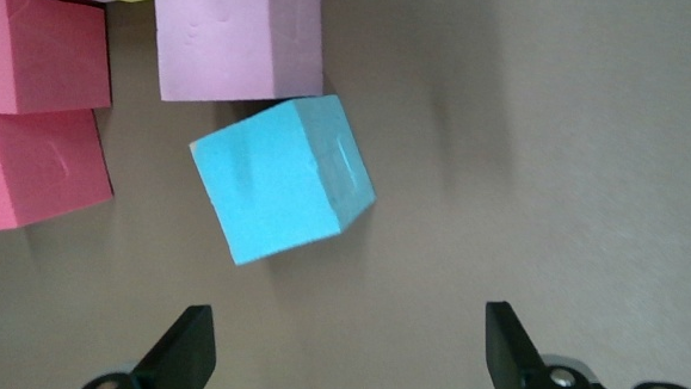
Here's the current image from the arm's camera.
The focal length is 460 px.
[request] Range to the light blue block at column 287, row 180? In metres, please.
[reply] The camera is 0.199 metres from the light blue block at column 287, row 180.
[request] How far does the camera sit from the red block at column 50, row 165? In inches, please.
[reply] Depth: 10.0 inches.
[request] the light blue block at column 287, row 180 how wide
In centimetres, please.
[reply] 7.6 centimetres
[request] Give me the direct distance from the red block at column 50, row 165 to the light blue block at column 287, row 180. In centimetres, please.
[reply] It comes to 15.4 centimetres.
